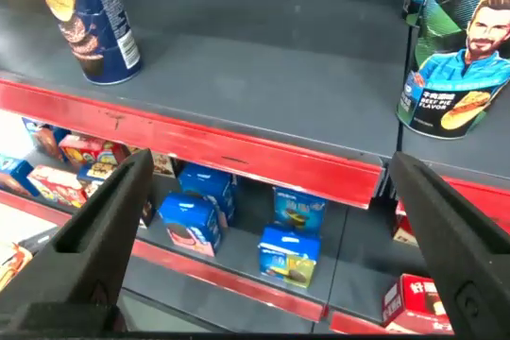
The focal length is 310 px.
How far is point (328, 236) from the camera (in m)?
0.625
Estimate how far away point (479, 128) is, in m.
0.257
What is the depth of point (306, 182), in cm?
27.9
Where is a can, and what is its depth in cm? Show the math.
Position in the image: (94, 26)
Opposite edges: (71, 47), (127, 19)
Size in pixels = √((127 - 71)² + (47 - 19)²) = 63 px
Physical size ≈ 6.2 cm
Depth = focal length × physical size / size in pixels = 310 × 6.2 / 63 = 30.5 cm
